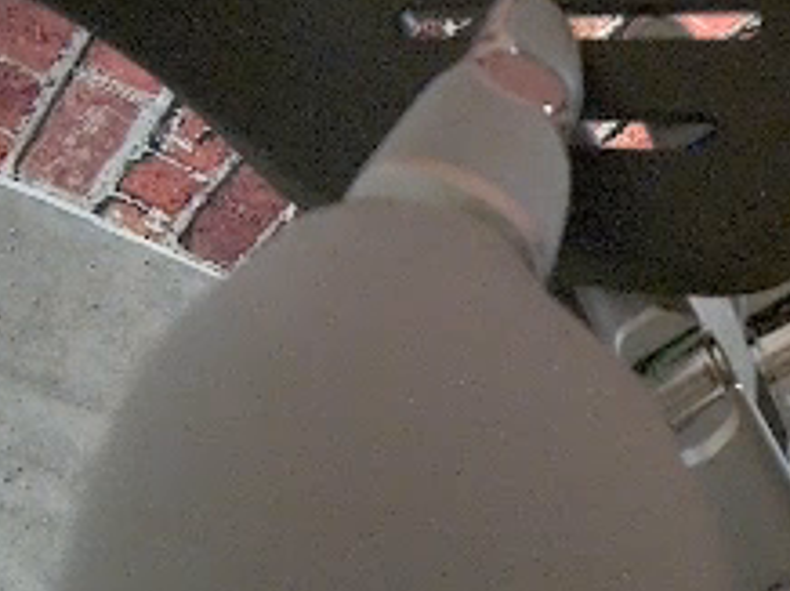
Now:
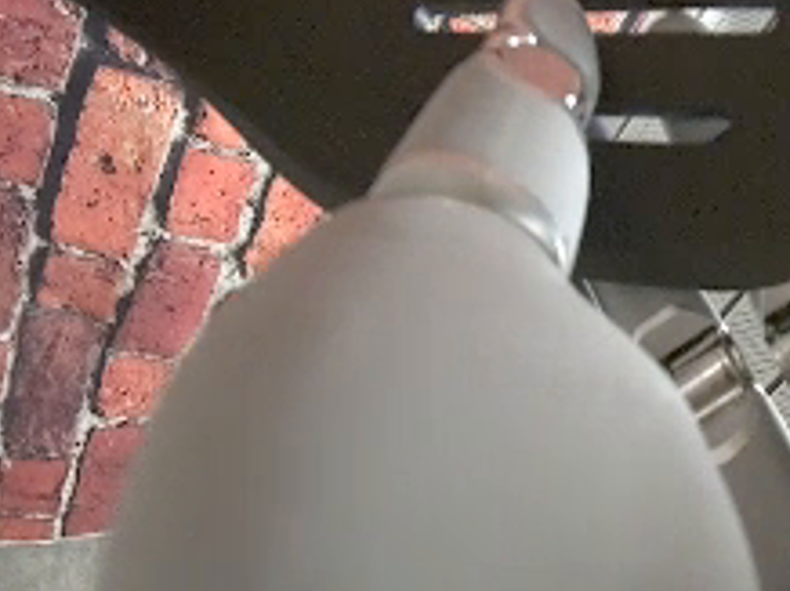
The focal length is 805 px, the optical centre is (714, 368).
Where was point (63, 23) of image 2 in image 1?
out of view
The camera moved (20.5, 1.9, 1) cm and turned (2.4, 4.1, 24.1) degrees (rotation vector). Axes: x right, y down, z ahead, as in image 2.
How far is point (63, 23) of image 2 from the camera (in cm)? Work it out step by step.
In image 1: out of view, so can't triangulate
Depth by eye: about 55.7 cm
